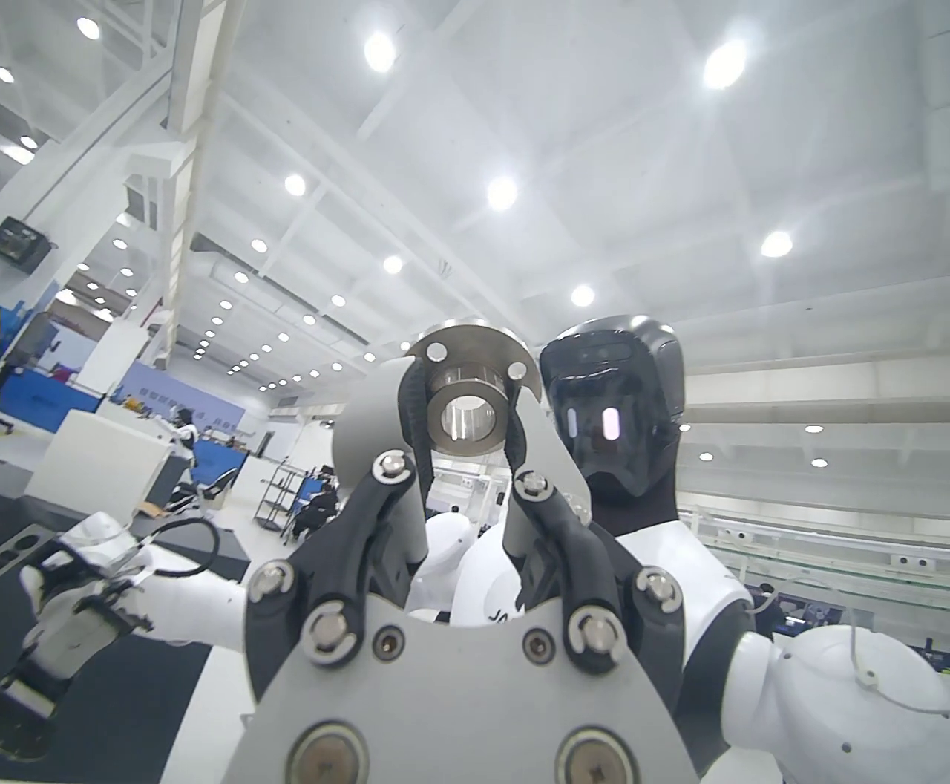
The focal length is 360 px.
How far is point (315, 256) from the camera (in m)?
6.42
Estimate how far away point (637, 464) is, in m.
0.41
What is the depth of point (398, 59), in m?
3.61
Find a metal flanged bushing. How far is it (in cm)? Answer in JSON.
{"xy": [476, 363], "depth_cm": 13.3}
